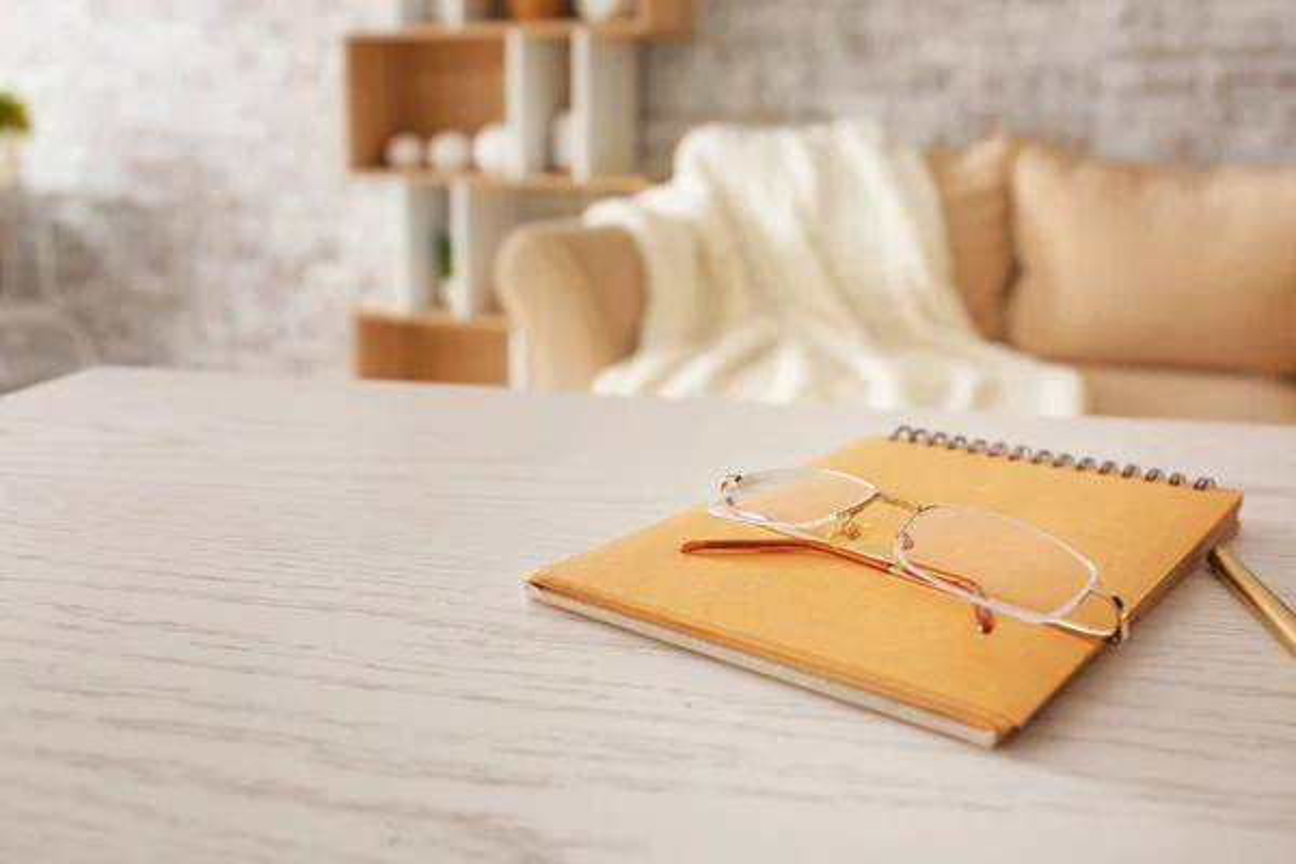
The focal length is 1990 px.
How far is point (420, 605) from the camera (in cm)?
60.2
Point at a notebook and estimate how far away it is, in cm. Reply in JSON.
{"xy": [888, 610], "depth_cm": 57.8}
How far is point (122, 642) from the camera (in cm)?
57.4
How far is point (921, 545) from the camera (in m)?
0.62
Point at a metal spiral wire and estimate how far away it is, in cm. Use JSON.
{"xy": [1042, 456], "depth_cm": 73.1}
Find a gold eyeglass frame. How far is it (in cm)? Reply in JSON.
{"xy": [901, 569], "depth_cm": 60.2}
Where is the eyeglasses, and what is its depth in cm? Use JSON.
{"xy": [921, 545], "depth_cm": 61.8}
